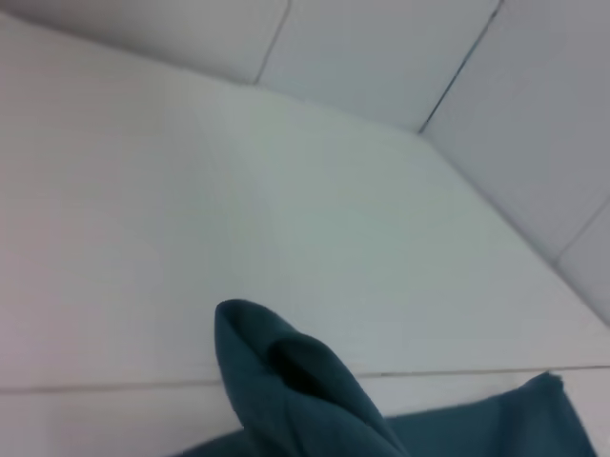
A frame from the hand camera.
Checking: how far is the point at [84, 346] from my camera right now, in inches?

Around 15.9 inches.

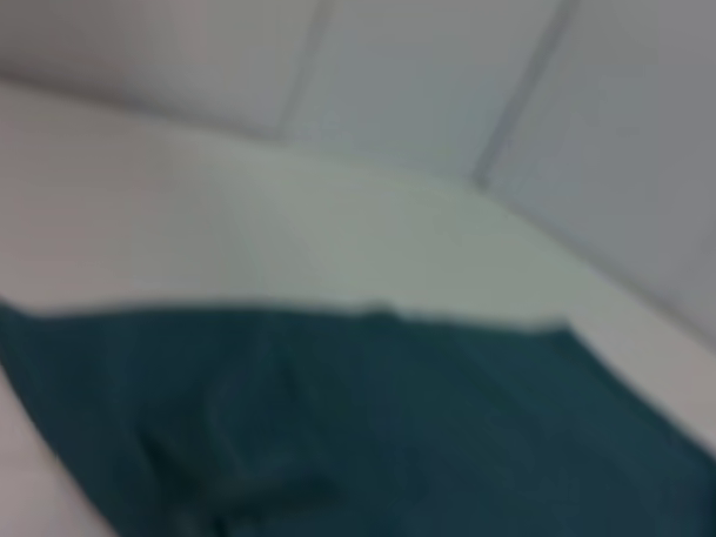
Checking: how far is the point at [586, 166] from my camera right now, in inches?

Around 40.6 inches.

